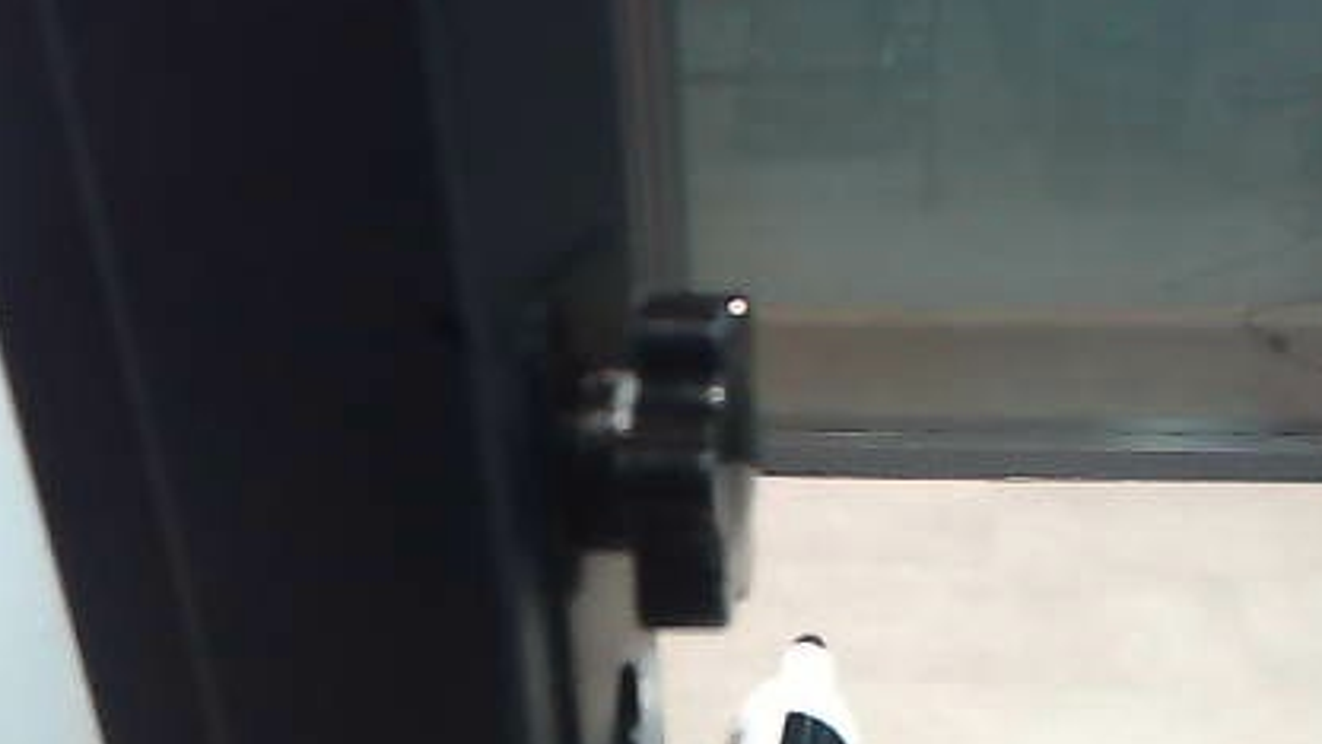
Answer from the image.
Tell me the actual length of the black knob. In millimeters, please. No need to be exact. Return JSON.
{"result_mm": 23}
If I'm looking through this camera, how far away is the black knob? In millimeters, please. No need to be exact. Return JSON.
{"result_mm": 96}
